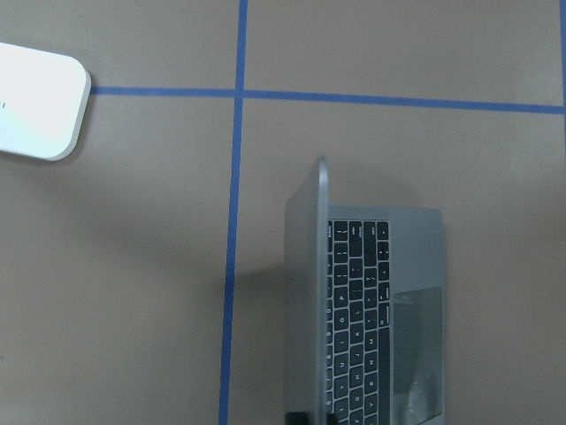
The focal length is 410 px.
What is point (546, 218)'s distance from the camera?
19.02 inches

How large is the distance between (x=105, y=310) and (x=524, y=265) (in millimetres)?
483

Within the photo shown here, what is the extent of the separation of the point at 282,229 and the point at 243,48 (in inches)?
8.83

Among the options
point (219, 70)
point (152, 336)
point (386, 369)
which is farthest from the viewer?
point (219, 70)

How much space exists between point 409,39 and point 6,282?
552mm

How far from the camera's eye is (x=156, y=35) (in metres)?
0.49

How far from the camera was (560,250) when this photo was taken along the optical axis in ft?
1.57

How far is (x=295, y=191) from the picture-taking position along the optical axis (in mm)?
474

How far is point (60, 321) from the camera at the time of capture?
0.46 meters

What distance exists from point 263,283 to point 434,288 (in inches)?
7.57

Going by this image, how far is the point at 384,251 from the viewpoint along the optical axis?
43.5cm

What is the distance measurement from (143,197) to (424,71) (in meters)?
0.37

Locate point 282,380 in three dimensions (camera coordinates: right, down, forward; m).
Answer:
(0.000, 0.184, 0.455)

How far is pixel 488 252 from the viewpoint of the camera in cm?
47.7

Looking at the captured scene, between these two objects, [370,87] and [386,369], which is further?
[370,87]

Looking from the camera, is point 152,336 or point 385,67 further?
point 385,67

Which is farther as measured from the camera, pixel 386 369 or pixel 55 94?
pixel 55 94

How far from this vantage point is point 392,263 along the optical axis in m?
0.44

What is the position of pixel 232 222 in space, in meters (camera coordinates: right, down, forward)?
(-0.058, 0.010, 0.470)

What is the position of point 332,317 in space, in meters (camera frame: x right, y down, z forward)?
(0.048, 0.099, 0.394)

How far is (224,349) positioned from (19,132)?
341mm

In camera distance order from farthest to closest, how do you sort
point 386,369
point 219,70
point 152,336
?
point 219,70, point 152,336, point 386,369

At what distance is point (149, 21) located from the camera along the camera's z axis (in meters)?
0.50
